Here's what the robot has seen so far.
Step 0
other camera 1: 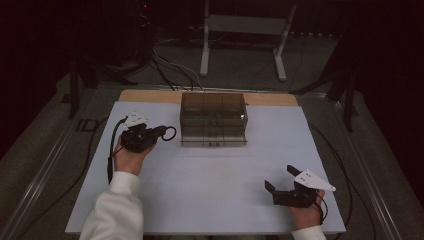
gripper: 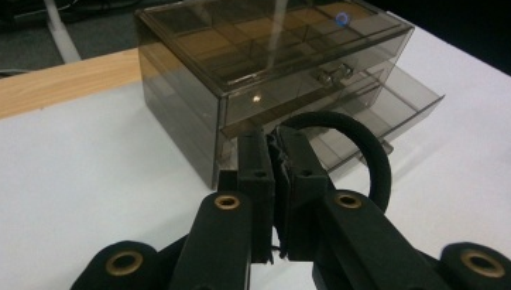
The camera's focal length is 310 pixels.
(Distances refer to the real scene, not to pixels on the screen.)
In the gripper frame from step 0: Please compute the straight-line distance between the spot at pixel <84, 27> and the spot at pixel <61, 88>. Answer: Straight line: 148.7 centimetres.
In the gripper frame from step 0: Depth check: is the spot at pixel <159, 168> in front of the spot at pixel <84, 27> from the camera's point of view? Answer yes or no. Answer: Yes.
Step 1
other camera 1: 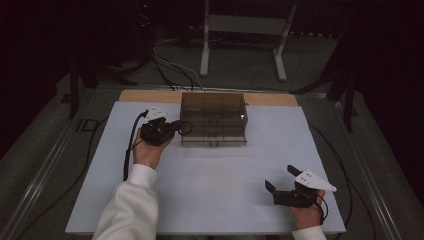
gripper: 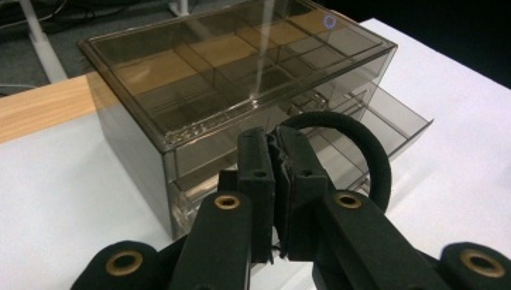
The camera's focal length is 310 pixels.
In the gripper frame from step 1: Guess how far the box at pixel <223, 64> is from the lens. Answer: About 25.7 centimetres from the camera.
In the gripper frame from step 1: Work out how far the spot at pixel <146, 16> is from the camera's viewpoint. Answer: Looks like 176.6 centimetres.
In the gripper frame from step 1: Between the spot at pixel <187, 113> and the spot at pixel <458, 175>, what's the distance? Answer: The distance is about 29.3 centimetres.
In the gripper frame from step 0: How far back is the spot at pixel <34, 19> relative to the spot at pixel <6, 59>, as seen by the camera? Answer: Around 22.8 centimetres deeper.
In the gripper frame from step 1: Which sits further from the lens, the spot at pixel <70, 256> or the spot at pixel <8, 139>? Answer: The spot at pixel <8, 139> is farther.
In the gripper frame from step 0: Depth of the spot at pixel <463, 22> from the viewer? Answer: Around 93.2 centimetres.
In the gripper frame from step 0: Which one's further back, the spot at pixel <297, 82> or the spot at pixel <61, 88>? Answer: That would be the spot at pixel <61, 88>.
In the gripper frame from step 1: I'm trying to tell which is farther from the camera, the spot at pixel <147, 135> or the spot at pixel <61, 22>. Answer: The spot at pixel <61, 22>.
